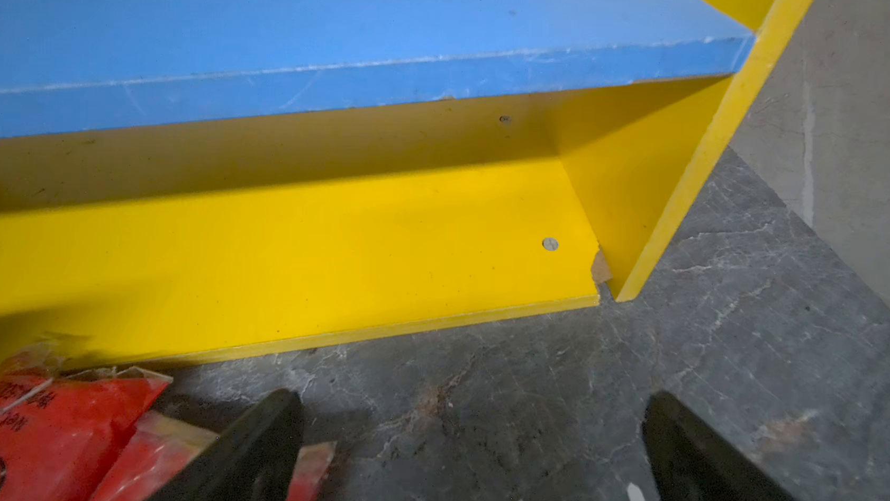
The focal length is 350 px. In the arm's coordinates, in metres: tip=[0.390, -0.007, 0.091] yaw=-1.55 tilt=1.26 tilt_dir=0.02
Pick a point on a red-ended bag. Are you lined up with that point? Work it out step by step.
Red-ended bag: pixel (58, 421)
Spot straight below the gripper: (469, 475)
Offset right in the image ~ -0.163 m
Offset up in the image ~ 0.012 m
Image right, in the arm's axes = (cos(yaw), sin(yaw)) = (cos(-1.55), sin(-1.55)) = (0.021, -1.000)
Image up, in the arm's axes = (-sin(yaw), cos(yaw)) = (1.000, 0.021)
Move = offset right * image right + offset up * image up = -0.163 * (0.021, -1.000) + 0.012 * (1.000, 0.021) = (0.009, 0.163) m
New position = tip + move = (0.390, -0.007) + (0.009, 0.163) = (0.399, 0.156) m
Length of the move = sqrt(0.009**2 + 0.163**2) = 0.163 m
Lined up (within 0.02 m)? 0.163 >= 0.02, so no
